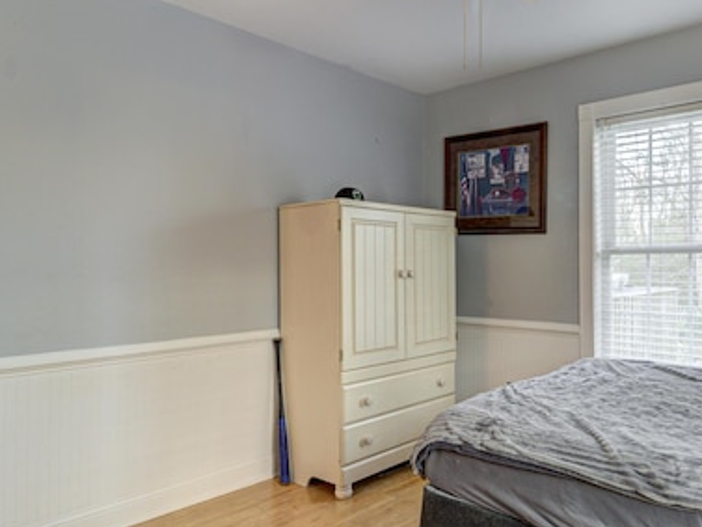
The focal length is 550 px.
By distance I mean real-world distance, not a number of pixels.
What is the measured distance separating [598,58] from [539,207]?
94 cm

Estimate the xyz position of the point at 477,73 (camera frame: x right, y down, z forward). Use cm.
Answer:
(86, -127, 367)

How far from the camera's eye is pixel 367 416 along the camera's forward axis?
9.85 ft

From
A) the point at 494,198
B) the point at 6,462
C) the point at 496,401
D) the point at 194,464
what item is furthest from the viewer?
the point at 494,198

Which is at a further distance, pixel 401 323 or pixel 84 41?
pixel 401 323

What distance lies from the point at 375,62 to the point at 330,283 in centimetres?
151

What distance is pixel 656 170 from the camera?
2.89 metres

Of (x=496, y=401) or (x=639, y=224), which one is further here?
(x=639, y=224)

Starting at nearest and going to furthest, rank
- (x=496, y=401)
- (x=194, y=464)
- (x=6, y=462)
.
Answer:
(x=496, y=401)
(x=6, y=462)
(x=194, y=464)

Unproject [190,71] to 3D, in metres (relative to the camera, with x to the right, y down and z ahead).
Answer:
(-0.78, -0.96, 2.98)

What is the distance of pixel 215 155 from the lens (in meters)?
3.04

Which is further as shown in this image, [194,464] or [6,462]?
[194,464]

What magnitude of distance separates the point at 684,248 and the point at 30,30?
322cm

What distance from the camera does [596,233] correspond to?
311 cm

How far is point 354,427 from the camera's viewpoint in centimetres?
293

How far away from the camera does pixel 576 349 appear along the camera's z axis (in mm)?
3187

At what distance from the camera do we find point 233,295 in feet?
10.1

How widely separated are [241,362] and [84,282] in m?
0.88

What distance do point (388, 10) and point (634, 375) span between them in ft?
7.06

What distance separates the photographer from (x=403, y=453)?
3.19 metres

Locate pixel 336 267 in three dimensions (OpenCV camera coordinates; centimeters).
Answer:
(-6, 2, 292)

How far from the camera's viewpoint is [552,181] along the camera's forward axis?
3.37 meters

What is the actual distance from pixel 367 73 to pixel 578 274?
1906 mm
